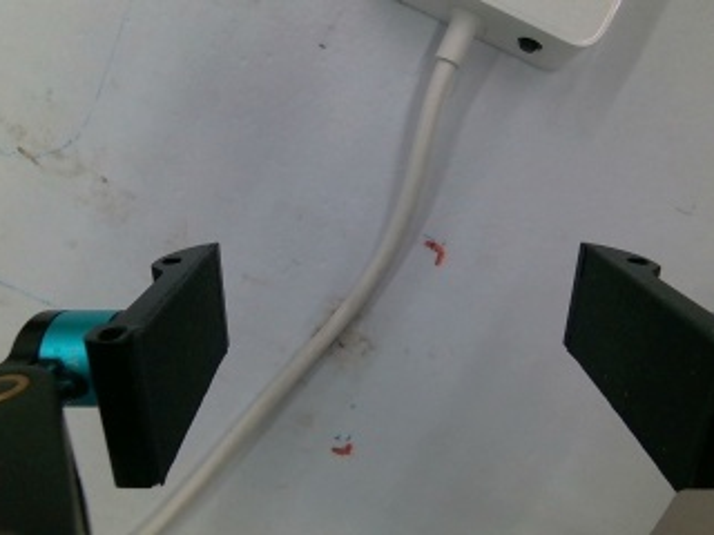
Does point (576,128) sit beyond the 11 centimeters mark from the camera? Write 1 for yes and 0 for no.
1
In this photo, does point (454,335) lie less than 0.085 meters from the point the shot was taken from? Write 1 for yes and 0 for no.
0
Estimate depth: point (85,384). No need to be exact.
0.08 meters
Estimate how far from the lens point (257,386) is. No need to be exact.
0.21 meters
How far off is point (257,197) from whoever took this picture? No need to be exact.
0.20 meters
